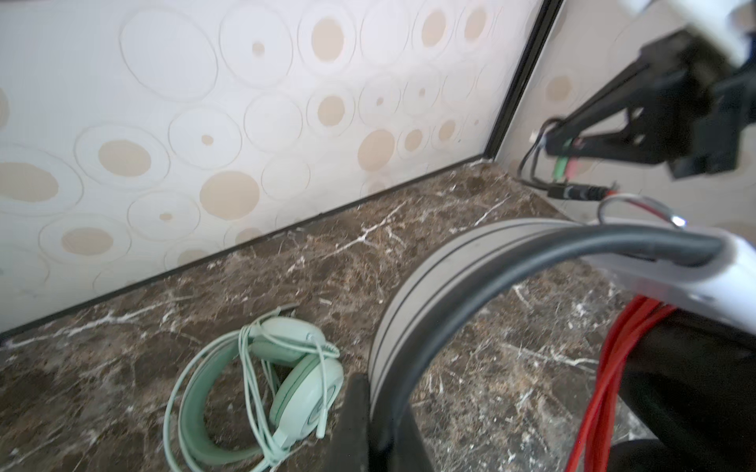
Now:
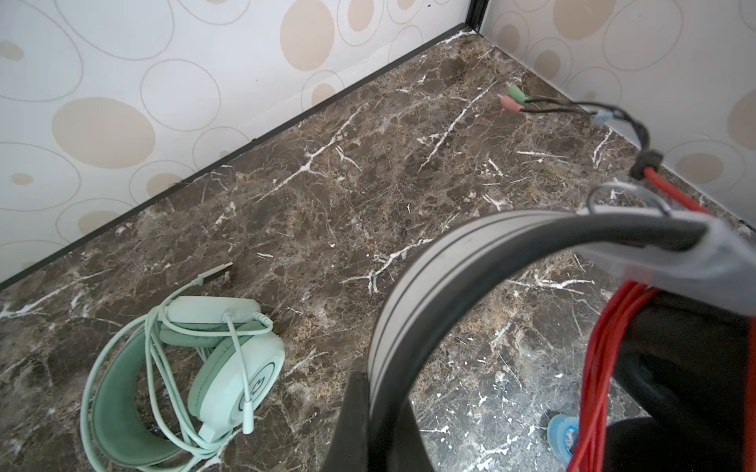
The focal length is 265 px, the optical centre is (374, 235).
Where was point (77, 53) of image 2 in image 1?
[241, 145]
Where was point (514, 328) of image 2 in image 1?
[536, 394]
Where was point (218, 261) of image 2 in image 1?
[287, 301]
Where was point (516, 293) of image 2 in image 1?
[536, 363]
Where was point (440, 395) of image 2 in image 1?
[472, 447]
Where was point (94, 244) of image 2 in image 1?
[188, 274]
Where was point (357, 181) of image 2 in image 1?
[402, 254]
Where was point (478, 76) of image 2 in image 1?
[496, 191]
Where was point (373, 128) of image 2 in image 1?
[415, 217]
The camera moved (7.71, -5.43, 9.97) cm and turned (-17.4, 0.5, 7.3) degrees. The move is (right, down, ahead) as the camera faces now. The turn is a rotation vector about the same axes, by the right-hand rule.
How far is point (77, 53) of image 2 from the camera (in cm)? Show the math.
Match in image 1: (241, 145)
Lens distortion: small, but non-square pixels can throw off triangulation
Depth by eye ≈ 30.6 cm
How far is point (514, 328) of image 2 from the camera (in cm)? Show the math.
Match in image 1: (536, 394)
Lens distortion: small, but non-square pixels can throw off triangulation
Depth by eye ≈ 36.1 cm
